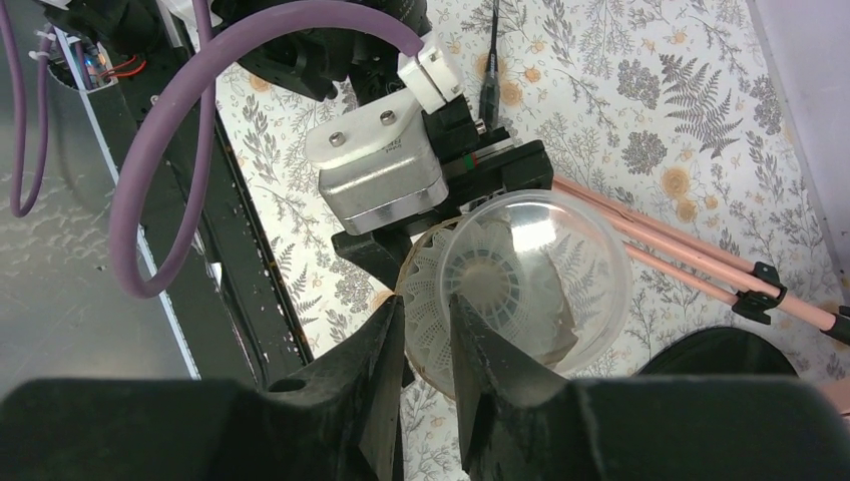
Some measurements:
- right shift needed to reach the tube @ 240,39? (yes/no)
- no
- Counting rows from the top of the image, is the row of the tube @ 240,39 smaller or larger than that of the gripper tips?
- smaller
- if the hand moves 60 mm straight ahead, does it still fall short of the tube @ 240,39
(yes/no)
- no
